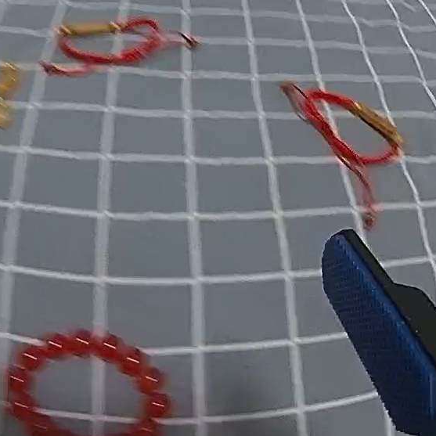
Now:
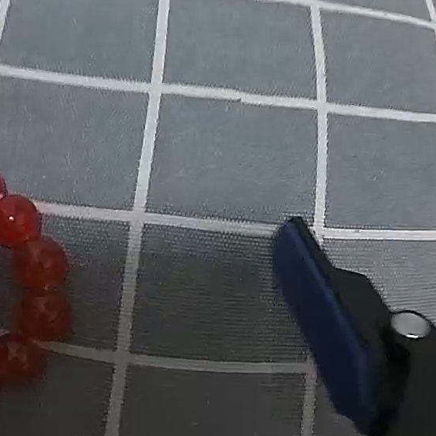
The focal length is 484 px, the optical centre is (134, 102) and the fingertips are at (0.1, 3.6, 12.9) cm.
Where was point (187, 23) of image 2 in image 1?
[208, 240]
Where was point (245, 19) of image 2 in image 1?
[240, 231]
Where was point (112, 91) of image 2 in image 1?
[173, 284]
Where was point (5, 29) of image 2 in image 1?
[105, 255]
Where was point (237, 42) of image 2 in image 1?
[237, 246]
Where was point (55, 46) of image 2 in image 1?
[136, 263]
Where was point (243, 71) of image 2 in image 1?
[242, 263]
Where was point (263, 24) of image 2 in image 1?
[250, 232]
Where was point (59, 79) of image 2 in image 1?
[143, 281]
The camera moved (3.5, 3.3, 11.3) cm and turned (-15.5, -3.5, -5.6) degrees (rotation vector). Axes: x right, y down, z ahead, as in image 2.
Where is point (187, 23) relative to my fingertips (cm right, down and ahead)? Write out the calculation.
Same point in image 1: (208, 240)
Lens distortion: too large to triangulate
Estimated depth ≈ 14.3 cm
Right of the camera = (x − centre x) × depth / focal length = (187 − 134) × 14.3 / 484 = 1.6 cm
Down from the camera = (y − centre y) × depth / focal length = (23 − 102) × 14.3 / 484 = -2.3 cm
From the fingertips = (right, down, depth) − fingertips = (1.6, -2.3, 14.3) − (0.1, 3.6, 12.9) = (1.5, -5.9, 1.4) cm
Between the fingers? no
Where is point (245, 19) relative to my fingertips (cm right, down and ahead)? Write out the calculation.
Same point in image 1: (240, 231)
Lens distortion: too large to triangulate
Estimated depth ≈ 14.4 cm
Right of the camera = (x − centre x) × depth / focal length = (245 − 134) × 14.4 / 484 = 3.3 cm
Down from the camera = (y − centre y) × depth / focal length = (19 − 102) × 14.4 / 484 = -2.5 cm
From the fingertips = (right, down, depth) − fingertips = (3.3, -2.5, 14.4) − (0.1, 3.6, 12.9) = (3.2, -6.1, 1.5) cm
Between the fingers? no
